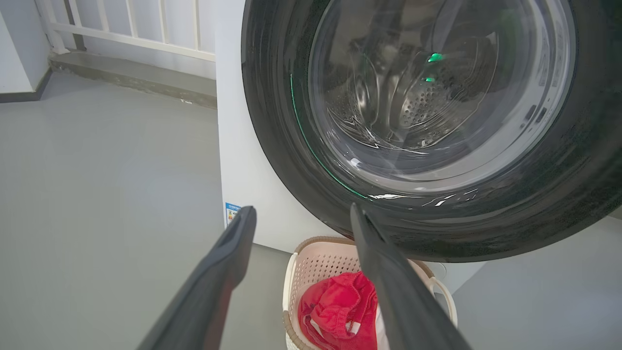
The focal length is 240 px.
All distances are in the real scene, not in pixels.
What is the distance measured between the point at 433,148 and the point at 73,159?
961mm

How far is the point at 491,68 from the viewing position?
299 millimetres

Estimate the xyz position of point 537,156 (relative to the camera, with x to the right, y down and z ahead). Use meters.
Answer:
(0.308, -0.017, 0.309)

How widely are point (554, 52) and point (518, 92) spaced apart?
0.189 ft

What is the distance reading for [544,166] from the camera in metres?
0.308

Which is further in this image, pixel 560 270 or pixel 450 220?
pixel 560 270

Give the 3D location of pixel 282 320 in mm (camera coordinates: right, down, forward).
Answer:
(-56, 297, 459)

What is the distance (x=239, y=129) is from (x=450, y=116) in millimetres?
328

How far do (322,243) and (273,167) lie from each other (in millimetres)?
193

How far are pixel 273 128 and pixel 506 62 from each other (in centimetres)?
32.2

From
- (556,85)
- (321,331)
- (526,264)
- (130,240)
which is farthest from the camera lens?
(526,264)

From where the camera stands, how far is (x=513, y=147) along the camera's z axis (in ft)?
1.121

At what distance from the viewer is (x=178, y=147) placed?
2.690 feet

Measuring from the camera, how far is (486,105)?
32.6 cm

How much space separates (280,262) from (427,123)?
0.436 meters

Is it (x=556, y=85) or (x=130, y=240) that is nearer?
(x=556, y=85)

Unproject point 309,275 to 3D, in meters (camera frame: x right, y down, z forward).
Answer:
(-0.002, 0.225, 0.498)

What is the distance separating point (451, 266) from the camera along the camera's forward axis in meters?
0.488

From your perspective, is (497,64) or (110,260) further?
(110,260)

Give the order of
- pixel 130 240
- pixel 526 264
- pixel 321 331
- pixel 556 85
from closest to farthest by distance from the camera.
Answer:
pixel 556 85, pixel 321 331, pixel 130 240, pixel 526 264

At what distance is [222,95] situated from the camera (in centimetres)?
36.3

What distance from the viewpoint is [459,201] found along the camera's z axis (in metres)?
0.366

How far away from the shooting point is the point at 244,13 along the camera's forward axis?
10.88 inches
